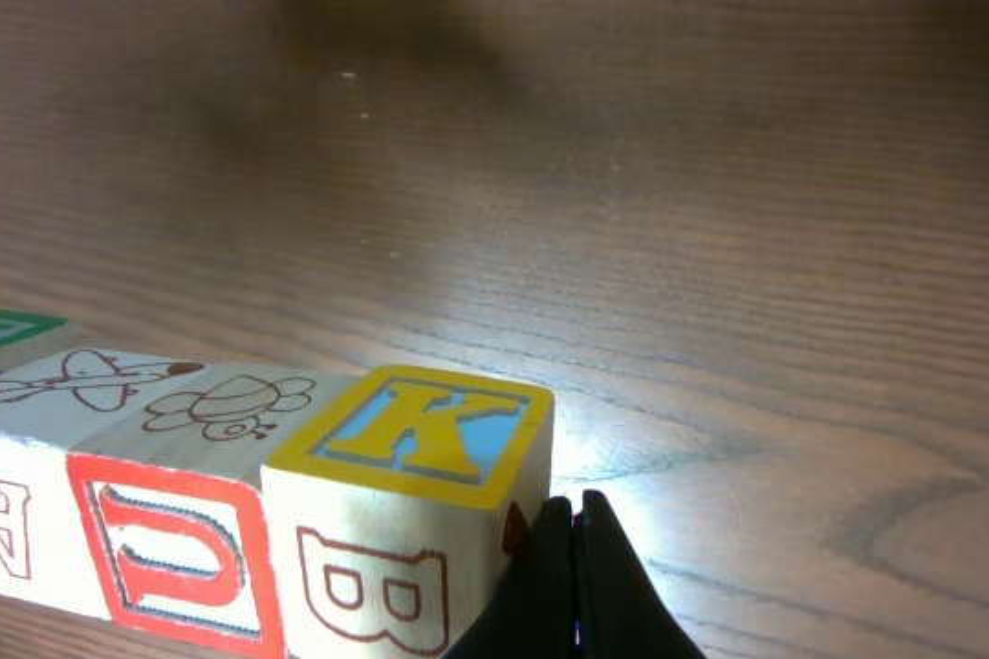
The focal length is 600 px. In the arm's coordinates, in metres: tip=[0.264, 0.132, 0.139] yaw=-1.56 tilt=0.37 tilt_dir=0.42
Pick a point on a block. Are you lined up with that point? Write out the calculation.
Block: pixel (369, 531)
Where the gripper would land: (618, 378)
Gap right in the picture ≈ -0.021 m
Gap up in the picture ≈ 0.010 m, ignoring height (the point only appears below the landing spot because of the viewpoint)
Picture right, in the arm's axes = (cos(yaw), sin(yaw)) = (cos(-1.56), sin(-1.56)) = (0.011, -1.000)
Picture up, in the arm's axes = (-sin(yaw), cos(yaw)) = (1.000, 0.011)
Move = gap right × picture right + gap up × picture up = -0.021 × (0.011, -1.000) + 0.010 × (1.000, 0.011) = (0.010, 0.021) m
Target = tip + move = (0.264, 0.132) + (0.010, 0.021) = (0.274, 0.153) m
Distance to move = √(0.010² + 0.021²) = 0.023 m
Lined up (within 0.02 m)? 0.023 ≥ 0.02, so no
